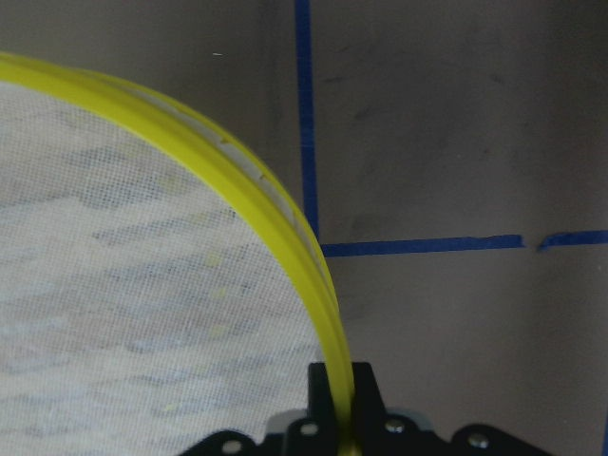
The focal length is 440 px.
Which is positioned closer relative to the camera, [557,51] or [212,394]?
[212,394]

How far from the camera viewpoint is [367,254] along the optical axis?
0.325 m

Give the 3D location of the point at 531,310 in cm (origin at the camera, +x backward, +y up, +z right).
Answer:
(-33.4, -6.5, 16.9)

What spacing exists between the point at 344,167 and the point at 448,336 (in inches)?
6.09

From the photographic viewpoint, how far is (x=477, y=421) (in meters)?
0.356

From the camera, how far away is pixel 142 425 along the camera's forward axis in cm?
17.0

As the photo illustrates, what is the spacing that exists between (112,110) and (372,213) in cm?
23.4

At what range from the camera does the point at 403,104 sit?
301mm

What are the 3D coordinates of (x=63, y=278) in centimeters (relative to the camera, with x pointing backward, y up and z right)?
(-15.2, -1.9, -8.6)

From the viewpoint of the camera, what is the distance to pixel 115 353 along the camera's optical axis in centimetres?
16.1

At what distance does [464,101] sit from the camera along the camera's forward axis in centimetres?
30.1

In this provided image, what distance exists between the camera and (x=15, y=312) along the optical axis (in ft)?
0.512

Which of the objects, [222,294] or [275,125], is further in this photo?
[275,125]

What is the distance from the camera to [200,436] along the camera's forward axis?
17.1 cm

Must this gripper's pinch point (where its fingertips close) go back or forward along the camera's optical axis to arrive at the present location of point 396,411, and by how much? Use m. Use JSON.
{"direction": "back", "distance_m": 0.039}

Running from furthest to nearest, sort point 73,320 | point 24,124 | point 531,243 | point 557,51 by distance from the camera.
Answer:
point 531,243
point 557,51
point 73,320
point 24,124

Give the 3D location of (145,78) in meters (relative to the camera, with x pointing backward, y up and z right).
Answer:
(-0.299, 0.100, -0.112)

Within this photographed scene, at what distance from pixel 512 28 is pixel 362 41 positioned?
10.0 centimetres

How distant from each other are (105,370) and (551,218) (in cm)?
30.2

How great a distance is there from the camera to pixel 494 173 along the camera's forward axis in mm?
312

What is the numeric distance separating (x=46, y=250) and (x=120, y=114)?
0.072 meters

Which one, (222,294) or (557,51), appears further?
(557,51)

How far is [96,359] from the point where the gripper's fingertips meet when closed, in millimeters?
90

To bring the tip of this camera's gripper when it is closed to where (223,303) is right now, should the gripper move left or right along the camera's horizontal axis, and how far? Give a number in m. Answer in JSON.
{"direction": "left", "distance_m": 0.041}

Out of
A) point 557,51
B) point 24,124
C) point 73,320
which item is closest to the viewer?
point 24,124

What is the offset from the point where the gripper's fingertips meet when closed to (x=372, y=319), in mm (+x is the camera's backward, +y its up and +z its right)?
(-177, -13, 38)

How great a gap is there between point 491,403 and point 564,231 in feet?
0.486
